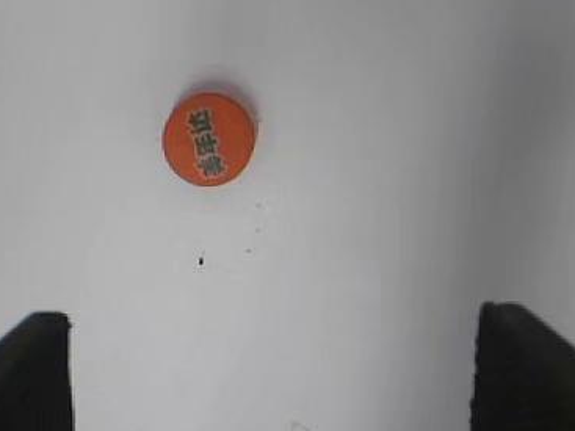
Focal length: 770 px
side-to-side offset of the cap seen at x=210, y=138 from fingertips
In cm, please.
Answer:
left: 2 cm
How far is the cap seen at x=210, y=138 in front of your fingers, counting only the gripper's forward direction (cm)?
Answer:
approx. 13 cm
